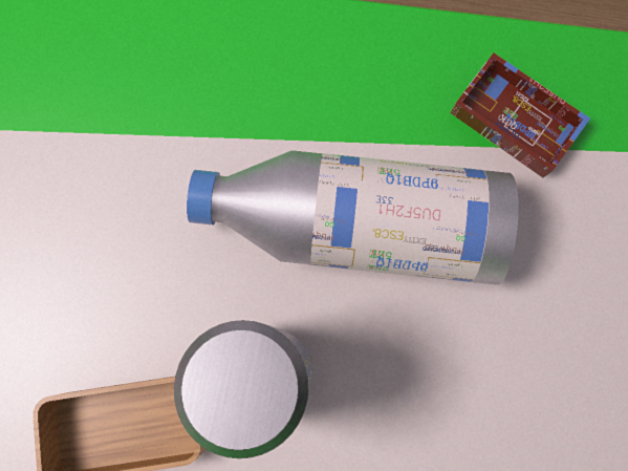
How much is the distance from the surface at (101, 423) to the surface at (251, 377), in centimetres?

16.7 centimetres

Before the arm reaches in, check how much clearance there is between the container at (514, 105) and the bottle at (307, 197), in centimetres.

2.4 centimetres

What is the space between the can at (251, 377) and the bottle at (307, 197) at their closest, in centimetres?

3.6 centimetres

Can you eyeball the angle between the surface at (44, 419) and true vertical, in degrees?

0 deg

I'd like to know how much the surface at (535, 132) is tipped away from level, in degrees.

0 deg

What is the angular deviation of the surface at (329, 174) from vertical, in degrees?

64 deg

